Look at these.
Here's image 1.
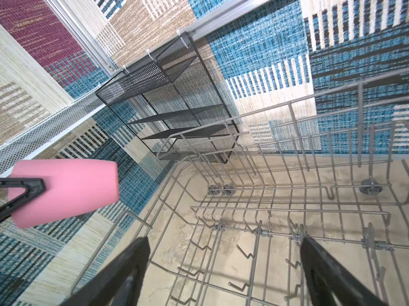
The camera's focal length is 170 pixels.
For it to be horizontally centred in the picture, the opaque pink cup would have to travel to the right.
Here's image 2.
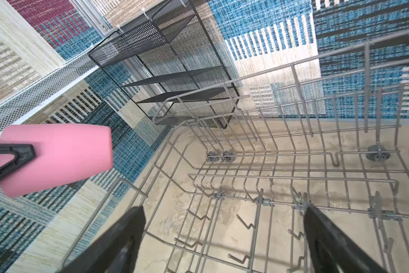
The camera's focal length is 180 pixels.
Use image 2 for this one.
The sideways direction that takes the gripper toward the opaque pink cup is left.
